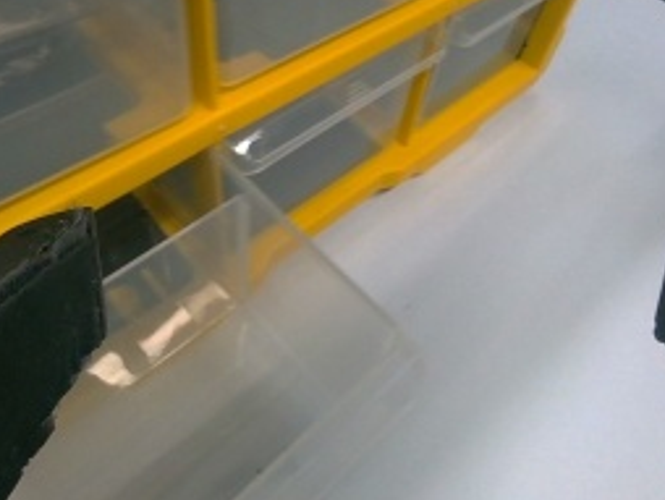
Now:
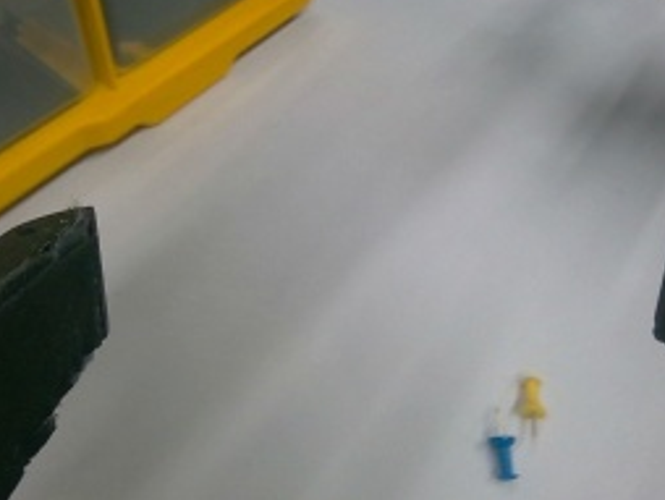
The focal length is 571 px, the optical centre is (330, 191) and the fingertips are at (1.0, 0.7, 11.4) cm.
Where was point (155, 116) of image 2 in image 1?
[423, 168]
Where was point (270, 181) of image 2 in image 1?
[512, 233]
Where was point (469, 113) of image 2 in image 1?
out of view
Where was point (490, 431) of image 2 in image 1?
out of view
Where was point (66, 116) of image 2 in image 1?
[367, 164]
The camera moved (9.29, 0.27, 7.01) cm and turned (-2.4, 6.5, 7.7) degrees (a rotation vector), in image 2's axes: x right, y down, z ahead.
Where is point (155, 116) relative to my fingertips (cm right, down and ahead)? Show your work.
In image 1: (423, 168)
Lens distortion: small
Corrected for the turn = (423, 168) rotated by (2.4, -6.5, -7.7) degrees = (352, 137)
Disparity in x = 352 - 155 = 197 px
Pixels from centre = 352 - 330 = 22 px
Depth = (focal length · move right - pixels from centre · move ahead) / disparity = (571 · 9.29 - 22 · 7.01) / 197 = (5304.59 - 154.22) / 197 = 5150.37 / 197 = 26.1 cm
Right of the camera = (x - centre x) · depth / focal length = (155 - 330) · 26.1 / 571 = -8.0 cm
Down from the camera = (y - centre y) · depth / focal length = (116 - 191) · 26.1 / 571 = -3.4 cm
Offset = (right, down, depth) - fingertips = (-8.0, -3.4, 26.1) - (1.0, 0.7, 11.4) = (-9.0, -4.1, 14.7) cm
Between the fingers? no
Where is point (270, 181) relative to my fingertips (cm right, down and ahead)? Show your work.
In image 1: (512, 233)
Lens distortion: small
Corrected for the turn = (512, 233) rotated by (2.4, -6.5, -7.7) degrees = (445, 188)
Disparity in x = 445 - 270 = 175 px
Pixels from centre = 445 - 330 = 115 px
Depth = (focal length · move right - pixels from centre · move ahead) / disparity = (571 · 9.29 - 115 · 7.01) / 175 = (5304.59 - 806.15) / 175 = 4498.44 / 175 = 25.7 cm
Right of the camera = (x - centre x) · depth / focal length = (270 - 330) · 25.7 / 571 = -2.7 cm
Down from the camera = (y - centre y) · depth / focal length = (181 - 191) · 25.7 / 571 = -0.5 cm
Offset = (right, down, depth) - fingertips = (-2.7, -0.5, 25.7) - (1.0, 0.7, 11.4) = (-3.7, -1.2, 14.3) cm
Between the fingers? no
